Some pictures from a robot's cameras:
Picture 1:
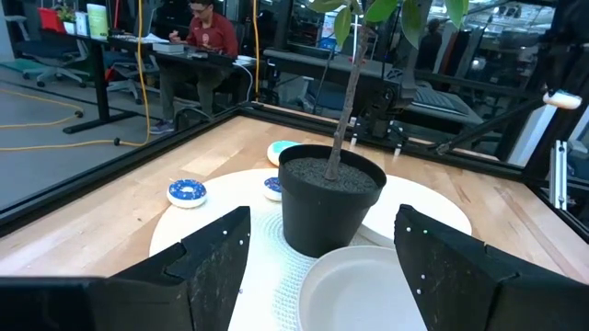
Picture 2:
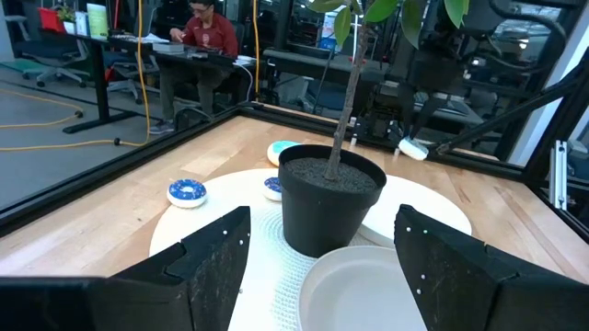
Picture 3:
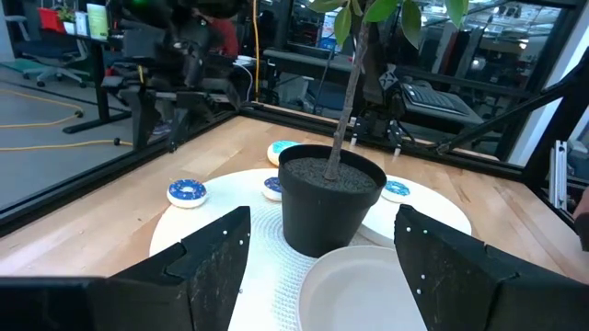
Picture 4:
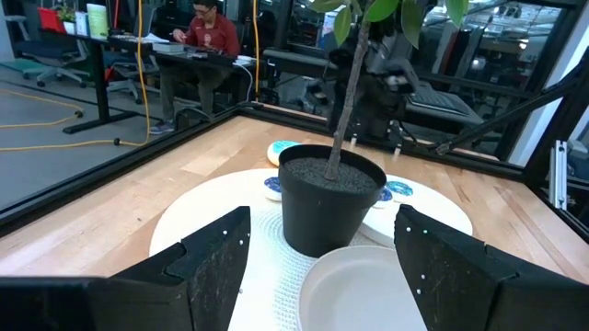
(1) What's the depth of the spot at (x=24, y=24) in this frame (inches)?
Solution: 124.7
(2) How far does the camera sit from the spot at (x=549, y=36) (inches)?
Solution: 119.5
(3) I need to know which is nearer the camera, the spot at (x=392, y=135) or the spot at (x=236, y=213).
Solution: spot at (x=236, y=213)
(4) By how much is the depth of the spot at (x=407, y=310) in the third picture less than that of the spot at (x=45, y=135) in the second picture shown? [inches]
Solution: 77.6
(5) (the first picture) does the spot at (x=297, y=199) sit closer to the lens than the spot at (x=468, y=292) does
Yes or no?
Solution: No
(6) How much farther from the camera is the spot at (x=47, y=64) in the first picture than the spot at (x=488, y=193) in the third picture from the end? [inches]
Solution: 113.7
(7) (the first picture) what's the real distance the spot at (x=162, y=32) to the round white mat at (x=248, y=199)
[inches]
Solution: 111.2
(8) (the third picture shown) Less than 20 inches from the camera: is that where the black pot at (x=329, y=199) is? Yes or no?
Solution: Yes
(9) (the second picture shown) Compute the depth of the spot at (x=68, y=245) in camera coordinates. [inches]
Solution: 11.7
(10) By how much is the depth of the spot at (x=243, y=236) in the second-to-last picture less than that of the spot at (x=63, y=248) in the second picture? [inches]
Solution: 8.0
